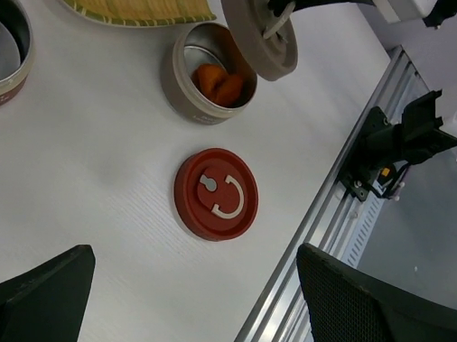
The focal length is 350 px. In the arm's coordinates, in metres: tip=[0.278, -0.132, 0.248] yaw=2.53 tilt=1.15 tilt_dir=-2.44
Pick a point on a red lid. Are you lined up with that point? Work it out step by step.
Red lid: pixel (216, 193)
Going straight down, the gripper lands at: (78, 270)
Gap right in the picture ≈ 0.154 m
Gap up in the picture ≈ 0.094 m
Picture right, in the arm's axes = (cos(yaw), sin(yaw)) = (cos(2.53), sin(2.53)) = (-0.819, 0.574)
Picture up, in the arm's axes = (-sin(yaw), cos(yaw)) = (-0.574, -0.819)
Move = gap right * picture right + gap up * picture up = 0.154 * (-0.819, 0.574) + 0.094 * (-0.574, -0.819) = (-0.180, 0.011) m
Goal = tip + move = (0.278, -0.132) + (-0.180, 0.011) = (0.098, -0.121) m
Length of the move = sqrt((-0.180)^2 + 0.011^2) = 0.180 m
Lined up (within 0.02 m)? 0.180 >= 0.02, so no
